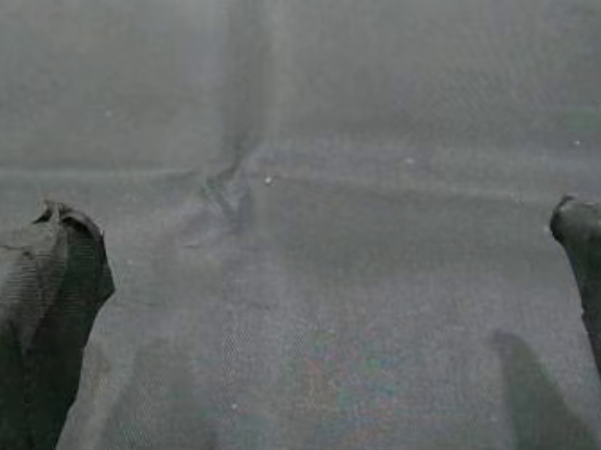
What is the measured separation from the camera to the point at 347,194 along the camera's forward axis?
15.7 centimetres

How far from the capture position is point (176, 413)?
5.04 inches

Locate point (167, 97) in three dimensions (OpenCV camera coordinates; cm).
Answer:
(-3.2, -3.1, 17.2)

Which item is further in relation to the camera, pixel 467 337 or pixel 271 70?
pixel 271 70

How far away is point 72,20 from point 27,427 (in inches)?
5.42

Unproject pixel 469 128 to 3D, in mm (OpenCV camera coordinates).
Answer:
(39, -23, 169)

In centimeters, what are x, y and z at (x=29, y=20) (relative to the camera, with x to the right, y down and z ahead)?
(-7.2, -5.4, 18.8)

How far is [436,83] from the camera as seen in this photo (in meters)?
0.177

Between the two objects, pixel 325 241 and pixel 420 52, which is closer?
pixel 325 241

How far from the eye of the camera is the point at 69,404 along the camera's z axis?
9.4 cm

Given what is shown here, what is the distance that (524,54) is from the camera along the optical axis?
18.3 cm

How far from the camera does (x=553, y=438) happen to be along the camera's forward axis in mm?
127

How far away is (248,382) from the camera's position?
13.2cm

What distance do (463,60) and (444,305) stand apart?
7.0cm

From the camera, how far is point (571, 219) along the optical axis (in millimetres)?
105

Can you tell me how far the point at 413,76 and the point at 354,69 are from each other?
15 mm

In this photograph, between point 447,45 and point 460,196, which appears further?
point 447,45

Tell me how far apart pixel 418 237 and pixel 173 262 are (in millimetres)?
50

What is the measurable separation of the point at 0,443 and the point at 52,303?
0.056 ft

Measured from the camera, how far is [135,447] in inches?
4.88

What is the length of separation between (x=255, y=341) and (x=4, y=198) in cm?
6.4
